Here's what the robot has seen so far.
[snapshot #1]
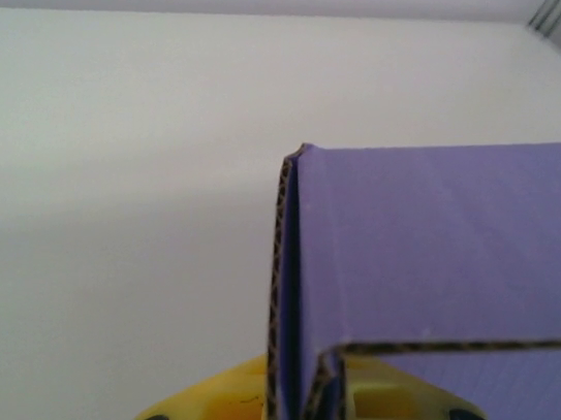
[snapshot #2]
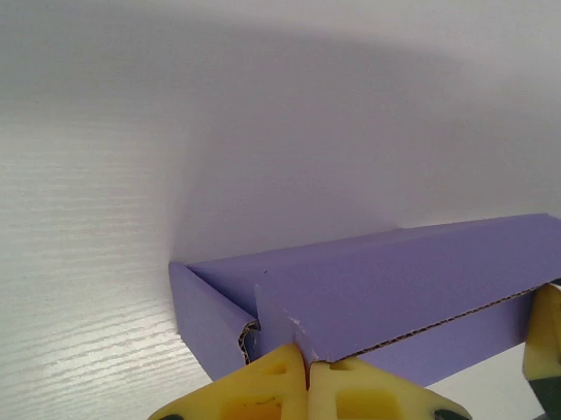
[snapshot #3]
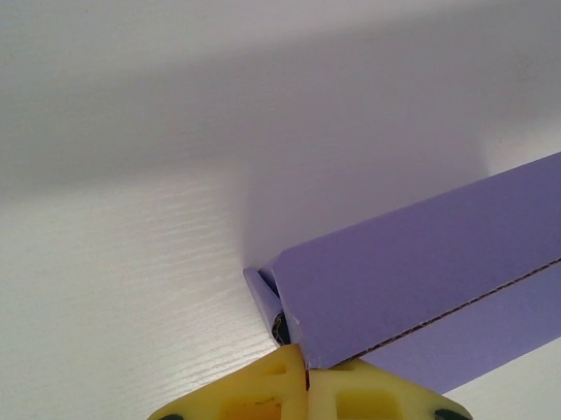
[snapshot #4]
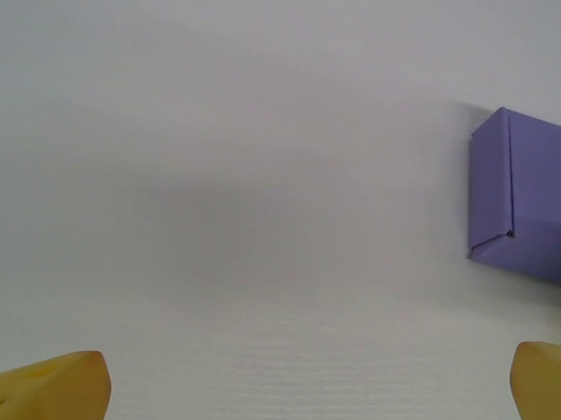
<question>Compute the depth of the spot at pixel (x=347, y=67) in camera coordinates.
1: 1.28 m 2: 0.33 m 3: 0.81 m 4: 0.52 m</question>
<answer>2: 0.33 m</answer>
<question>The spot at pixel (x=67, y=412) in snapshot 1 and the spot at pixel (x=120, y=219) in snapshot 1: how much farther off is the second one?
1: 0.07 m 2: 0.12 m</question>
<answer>1: 0.07 m</answer>
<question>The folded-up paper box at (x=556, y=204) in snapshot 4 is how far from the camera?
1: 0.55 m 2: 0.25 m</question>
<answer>2: 0.25 m</answer>
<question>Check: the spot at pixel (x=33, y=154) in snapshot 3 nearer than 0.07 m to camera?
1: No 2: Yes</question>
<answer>1: No</answer>
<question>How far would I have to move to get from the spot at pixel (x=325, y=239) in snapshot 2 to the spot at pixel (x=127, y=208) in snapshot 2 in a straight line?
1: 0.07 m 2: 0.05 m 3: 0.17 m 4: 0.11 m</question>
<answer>4: 0.11 m</answer>
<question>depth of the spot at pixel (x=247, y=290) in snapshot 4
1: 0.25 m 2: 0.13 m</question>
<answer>1: 0.25 m</answer>
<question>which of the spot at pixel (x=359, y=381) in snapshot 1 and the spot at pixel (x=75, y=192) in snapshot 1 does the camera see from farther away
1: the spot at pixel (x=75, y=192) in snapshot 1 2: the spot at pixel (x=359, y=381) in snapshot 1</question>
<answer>1: the spot at pixel (x=75, y=192) in snapshot 1</answer>
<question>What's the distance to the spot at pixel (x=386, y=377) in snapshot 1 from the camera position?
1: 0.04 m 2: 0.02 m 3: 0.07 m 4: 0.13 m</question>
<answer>3: 0.07 m</answer>
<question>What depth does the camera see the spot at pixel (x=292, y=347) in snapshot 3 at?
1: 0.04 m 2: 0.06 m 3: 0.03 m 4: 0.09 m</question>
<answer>4: 0.09 m</answer>
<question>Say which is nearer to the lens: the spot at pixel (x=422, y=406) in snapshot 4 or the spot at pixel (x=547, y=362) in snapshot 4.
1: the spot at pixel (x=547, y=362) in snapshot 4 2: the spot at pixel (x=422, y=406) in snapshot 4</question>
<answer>1: the spot at pixel (x=547, y=362) in snapshot 4</answer>
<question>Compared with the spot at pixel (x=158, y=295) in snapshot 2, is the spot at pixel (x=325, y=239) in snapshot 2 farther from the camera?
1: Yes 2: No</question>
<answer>1: Yes</answer>
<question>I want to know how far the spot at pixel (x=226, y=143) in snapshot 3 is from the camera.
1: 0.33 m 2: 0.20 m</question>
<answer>2: 0.20 m</answer>
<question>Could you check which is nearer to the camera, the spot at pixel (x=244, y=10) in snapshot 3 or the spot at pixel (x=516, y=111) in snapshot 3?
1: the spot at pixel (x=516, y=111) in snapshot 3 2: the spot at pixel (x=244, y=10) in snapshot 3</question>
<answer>2: the spot at pixel (x=244, y=10) in snapshot 3</answer>
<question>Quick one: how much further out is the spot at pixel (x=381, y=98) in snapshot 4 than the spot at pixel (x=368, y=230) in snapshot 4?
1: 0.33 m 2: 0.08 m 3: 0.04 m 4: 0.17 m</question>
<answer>3: 0.04 m</answer>
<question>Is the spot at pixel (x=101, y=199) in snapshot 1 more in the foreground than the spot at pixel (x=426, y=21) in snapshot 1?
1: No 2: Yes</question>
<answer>2: Yes</answer>
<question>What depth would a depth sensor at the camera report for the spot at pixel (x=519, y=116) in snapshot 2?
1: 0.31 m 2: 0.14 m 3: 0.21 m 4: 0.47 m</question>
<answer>1: 0.31 m</answer>
